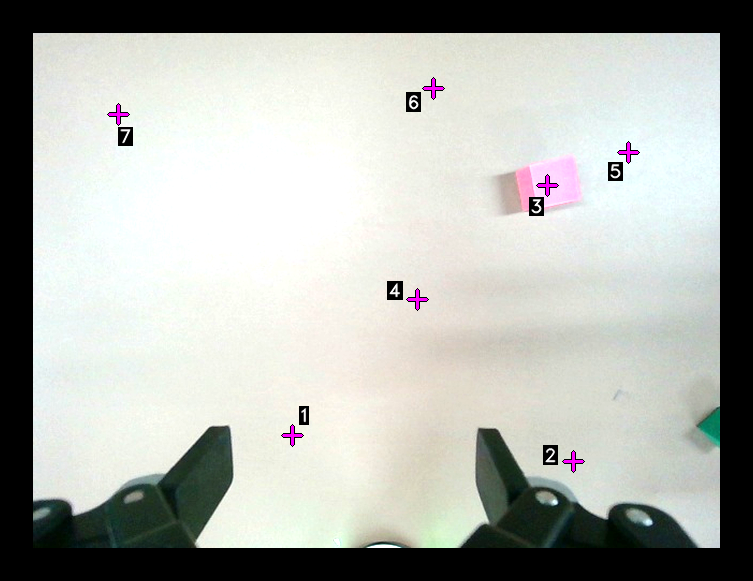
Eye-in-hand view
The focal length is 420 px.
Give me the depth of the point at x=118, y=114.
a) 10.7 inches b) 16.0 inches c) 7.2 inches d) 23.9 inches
d
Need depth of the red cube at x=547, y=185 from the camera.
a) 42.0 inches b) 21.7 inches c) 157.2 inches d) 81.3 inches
b
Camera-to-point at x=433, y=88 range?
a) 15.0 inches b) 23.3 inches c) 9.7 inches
b
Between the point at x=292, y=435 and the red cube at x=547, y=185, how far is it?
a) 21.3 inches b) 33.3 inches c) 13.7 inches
a
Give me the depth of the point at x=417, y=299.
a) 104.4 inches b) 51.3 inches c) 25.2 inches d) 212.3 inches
c
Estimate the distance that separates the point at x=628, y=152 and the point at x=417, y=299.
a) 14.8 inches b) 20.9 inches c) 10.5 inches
a
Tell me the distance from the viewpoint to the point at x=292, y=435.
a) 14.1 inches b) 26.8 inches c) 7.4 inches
b
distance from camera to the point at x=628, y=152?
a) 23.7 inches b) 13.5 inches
a
